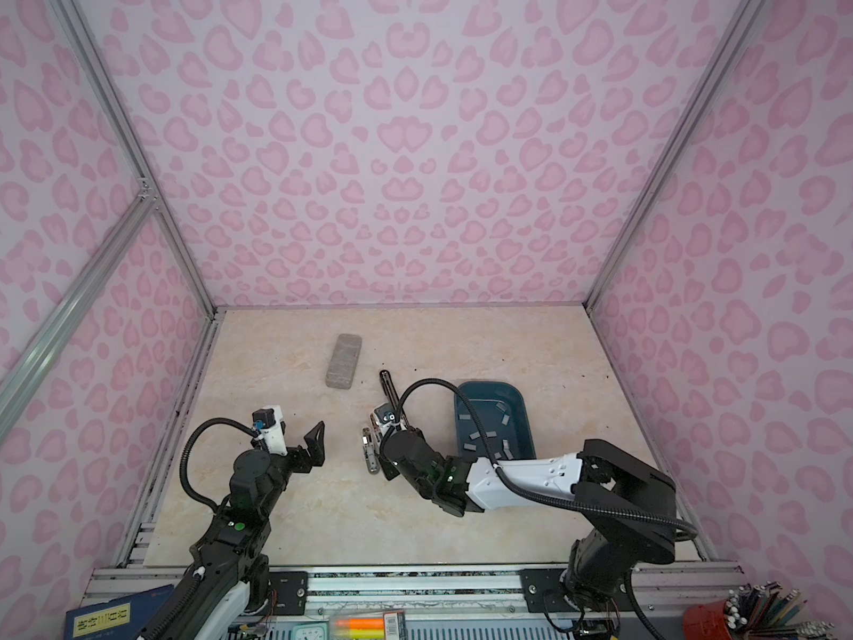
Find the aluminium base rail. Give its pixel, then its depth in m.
(661, 588), 0.760 m
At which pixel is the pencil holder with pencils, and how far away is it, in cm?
(756, 612), 62.6 cm
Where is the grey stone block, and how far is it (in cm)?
(342, 370), 104.6 cm
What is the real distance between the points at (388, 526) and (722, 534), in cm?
68.3
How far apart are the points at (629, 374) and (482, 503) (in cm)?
75.1
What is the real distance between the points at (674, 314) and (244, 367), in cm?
108.7
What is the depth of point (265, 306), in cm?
126.5
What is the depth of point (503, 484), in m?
0.533
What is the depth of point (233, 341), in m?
1.165
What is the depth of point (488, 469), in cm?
59.6
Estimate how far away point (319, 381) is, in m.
1.064
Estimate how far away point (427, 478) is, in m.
0.642
